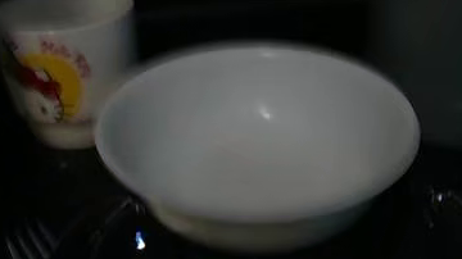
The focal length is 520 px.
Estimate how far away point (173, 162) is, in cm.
29.2
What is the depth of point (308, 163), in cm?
28.9
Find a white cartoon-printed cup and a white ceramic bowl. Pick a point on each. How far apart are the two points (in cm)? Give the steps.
White cartoon-printed cup: at (64, 36), depth ≈ 28.5 cm
White ceramic bowl: at (256, 148), depth ≈ 30.7 cm
Difference across the image ≈ 12.2 cm
Depth difference = 30.7 - 28.5 = 2.2 cm
Straight-line distance = √(difference across the image² + depth difference²) = √(12.2² + 2.2²) = 12.4 cm
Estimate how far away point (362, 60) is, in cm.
32.8
